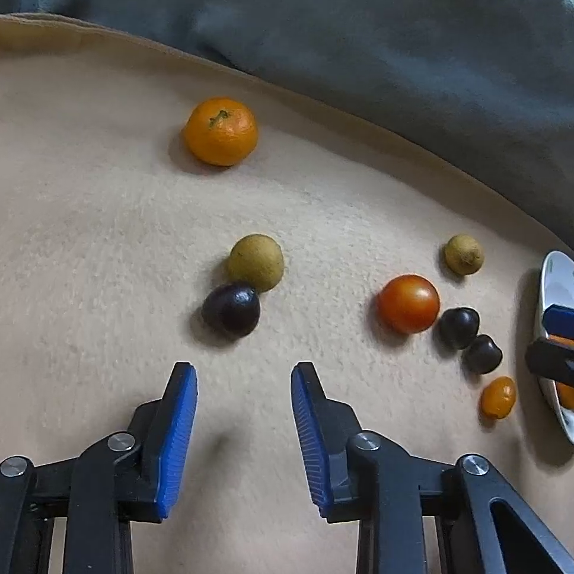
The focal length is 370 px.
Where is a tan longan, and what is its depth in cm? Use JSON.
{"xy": [254, 262], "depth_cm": 14.4}
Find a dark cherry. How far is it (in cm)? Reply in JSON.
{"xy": [230, 311], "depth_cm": 13.8}
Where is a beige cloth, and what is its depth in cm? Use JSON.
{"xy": [13, 253], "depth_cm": 13.0}
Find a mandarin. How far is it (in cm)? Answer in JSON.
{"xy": [220, 131], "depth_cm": 15.9}
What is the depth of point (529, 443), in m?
0.18
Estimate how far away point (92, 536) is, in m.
0.05
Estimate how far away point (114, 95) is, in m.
0.17
